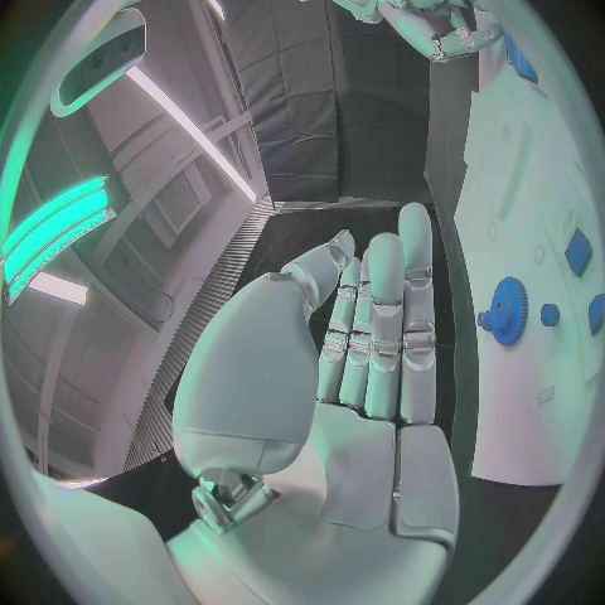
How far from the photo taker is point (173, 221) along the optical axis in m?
1.375

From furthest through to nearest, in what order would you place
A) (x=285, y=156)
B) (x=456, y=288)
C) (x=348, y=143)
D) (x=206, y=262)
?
(x=206, y=262) > (x=285, y=156) > (x=348, y=143) > (x=456, y=288)

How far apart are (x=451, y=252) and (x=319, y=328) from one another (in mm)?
602

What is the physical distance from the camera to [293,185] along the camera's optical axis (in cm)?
125.0

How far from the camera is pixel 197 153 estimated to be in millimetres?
1222

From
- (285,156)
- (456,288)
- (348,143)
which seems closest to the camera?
(456,288)

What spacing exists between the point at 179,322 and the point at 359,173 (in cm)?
159.7

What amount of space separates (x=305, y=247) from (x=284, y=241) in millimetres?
198

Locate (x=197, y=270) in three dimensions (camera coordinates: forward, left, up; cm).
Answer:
(139.2, 100.6, 25.1)

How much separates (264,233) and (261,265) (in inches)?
12.12

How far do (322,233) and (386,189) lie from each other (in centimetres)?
52.5

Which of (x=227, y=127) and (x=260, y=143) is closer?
(x=260, y=143)

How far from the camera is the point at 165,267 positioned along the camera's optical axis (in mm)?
1401

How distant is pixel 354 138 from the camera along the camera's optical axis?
84.8 centimetres

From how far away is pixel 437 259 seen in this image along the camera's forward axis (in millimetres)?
778

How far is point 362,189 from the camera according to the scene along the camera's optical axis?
108.3 cm

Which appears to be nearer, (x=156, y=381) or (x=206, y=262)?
(x=156, y=381)

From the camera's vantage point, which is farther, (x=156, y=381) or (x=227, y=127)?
(x=227, y=127)

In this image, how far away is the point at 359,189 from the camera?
109.2 cm

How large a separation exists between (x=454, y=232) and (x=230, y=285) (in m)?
1.228

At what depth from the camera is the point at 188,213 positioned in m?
1.499

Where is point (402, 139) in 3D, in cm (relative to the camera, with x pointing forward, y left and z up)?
(72.4, -56.5, 76.6)

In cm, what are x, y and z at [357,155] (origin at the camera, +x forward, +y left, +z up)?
(92.4, -33.7, 77.1)
